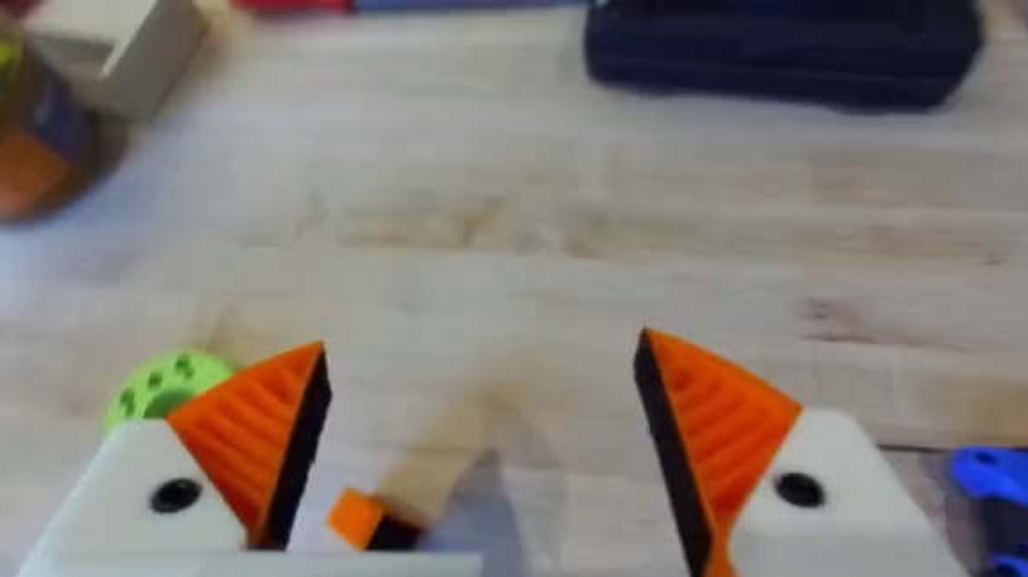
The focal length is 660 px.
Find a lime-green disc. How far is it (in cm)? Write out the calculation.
Location: (187, 373)
Edge pixels: (106, 419), (212, 356)
Span in pixels = √((212 - 106)² + (419 - 356)²) = 123 px
Real span ≈ 7.4 cm
Depth = focal length · real span / span in pixels = 660 · 7.4 / 123 = 39.7 cm
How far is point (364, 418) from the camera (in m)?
0.394
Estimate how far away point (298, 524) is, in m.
0.375
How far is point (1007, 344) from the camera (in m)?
0.362
